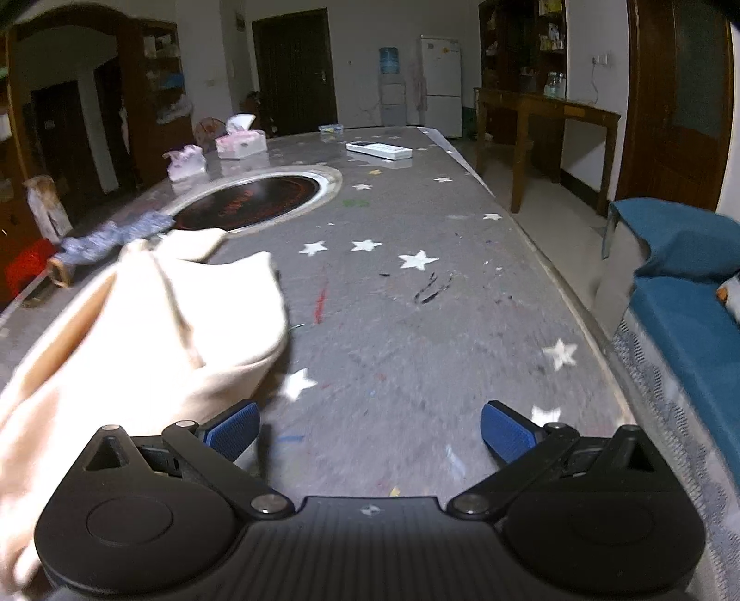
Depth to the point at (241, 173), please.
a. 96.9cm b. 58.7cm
b
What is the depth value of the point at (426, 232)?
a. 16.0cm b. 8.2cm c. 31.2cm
c
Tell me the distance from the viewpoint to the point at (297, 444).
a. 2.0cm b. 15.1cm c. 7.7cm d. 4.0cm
b
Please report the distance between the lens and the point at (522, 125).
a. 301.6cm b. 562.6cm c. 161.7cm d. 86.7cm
c
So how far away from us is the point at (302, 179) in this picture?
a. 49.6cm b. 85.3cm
a
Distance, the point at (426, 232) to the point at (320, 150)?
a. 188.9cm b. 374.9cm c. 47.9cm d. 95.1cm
c
